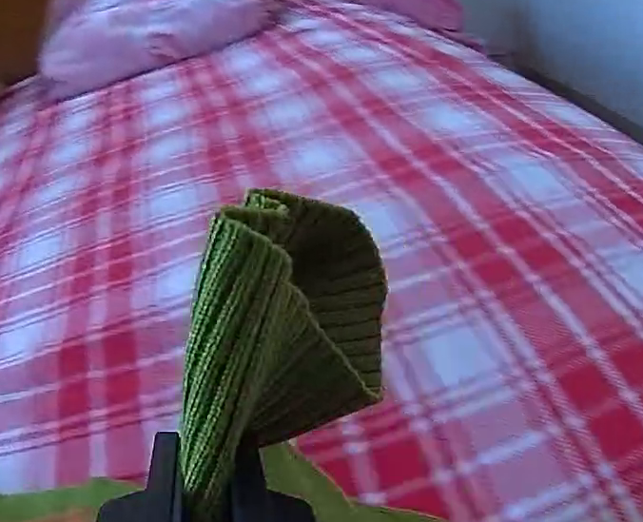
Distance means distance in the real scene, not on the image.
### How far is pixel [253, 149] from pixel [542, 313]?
43.1 centimetres.

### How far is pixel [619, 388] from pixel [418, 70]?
61.8 centimetres.

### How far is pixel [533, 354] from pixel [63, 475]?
33.4 centimetres.

